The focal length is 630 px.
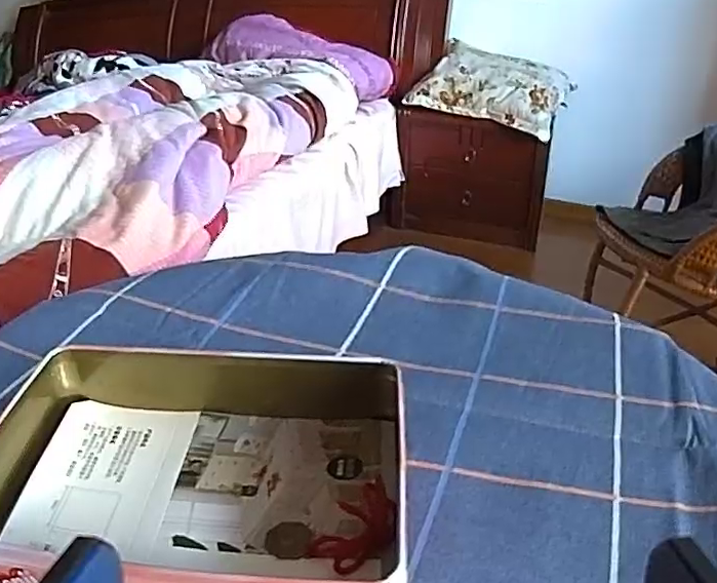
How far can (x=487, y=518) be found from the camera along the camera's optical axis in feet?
0.929

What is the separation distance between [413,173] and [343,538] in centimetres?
198.2

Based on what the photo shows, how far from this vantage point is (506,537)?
27.2 centimetres

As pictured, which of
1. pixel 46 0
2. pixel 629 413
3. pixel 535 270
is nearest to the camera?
pixel 629 413

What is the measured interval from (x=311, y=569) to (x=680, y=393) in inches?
10.22

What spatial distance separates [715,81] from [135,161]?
211.2 centimetres

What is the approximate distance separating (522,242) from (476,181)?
0.270 metres

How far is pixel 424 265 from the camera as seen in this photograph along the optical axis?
0.518 metres

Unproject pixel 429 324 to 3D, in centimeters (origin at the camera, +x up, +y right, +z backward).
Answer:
(-2.3, 5.0, -44.5)

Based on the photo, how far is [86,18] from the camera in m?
2.460

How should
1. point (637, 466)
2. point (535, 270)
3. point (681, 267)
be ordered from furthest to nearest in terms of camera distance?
point (535, 270) → point (681, 267) → point (637, 466)

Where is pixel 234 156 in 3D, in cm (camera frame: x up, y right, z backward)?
(25.5, -23.2, -114.8)

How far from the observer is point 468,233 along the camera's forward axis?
219.7 centimetres

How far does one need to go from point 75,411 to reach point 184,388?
0.227 ft

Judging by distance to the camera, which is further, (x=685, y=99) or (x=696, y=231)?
(x=685, y=99)

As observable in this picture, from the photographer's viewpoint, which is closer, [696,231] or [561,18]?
[696,231]

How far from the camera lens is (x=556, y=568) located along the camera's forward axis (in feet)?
0.831

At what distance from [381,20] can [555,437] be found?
82.01 inches

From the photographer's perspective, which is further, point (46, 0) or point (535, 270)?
point (46, 0)

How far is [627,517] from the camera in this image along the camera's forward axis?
27.8 centimetres

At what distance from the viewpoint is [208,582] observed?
0.641 ft

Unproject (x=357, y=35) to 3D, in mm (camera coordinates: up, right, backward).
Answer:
(934, -9, -2157)

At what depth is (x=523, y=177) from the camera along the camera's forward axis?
2047 millimetres
